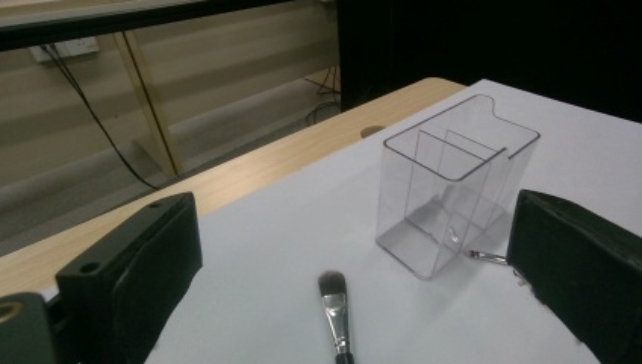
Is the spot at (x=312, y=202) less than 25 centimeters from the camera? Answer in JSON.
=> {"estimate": false}
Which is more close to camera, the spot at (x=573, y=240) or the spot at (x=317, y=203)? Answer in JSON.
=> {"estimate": "spot at (x=573, y=240)"}
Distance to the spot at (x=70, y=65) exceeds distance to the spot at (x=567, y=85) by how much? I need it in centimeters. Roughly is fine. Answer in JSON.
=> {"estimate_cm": 26}
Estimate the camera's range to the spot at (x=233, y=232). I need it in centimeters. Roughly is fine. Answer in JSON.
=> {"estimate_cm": 30}
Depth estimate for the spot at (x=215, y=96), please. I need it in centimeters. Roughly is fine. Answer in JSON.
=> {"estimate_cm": 144}
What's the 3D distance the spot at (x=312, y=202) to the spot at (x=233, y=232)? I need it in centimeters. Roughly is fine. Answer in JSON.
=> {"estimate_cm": 8}
